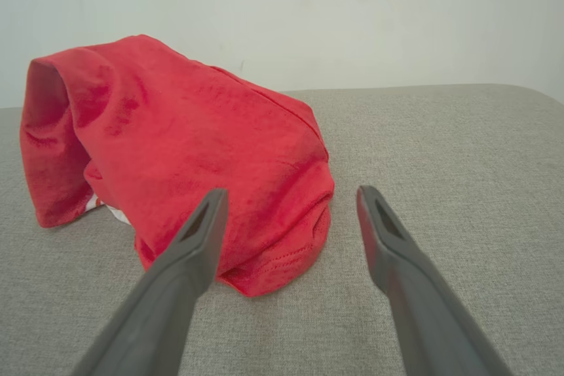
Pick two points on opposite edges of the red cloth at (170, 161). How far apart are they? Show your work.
True size ≈ 21.8 cm
Endpoints: (25, 102), (328, 226)
Apparent size = √((328 - 25)² + (226 - 102)²) = 327 px
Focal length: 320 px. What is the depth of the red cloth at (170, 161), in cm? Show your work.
Distance = focal length · true size / apparent size = 320 · 21.8 / 327 = 21.3 cm
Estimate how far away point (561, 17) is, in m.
0.539
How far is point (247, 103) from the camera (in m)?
0.227
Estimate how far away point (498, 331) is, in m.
0.169
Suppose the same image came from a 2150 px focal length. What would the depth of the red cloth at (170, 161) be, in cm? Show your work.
Distance = focal length · true size / apparent size = 2150 · 21.8 / 327 = 143.3 cm
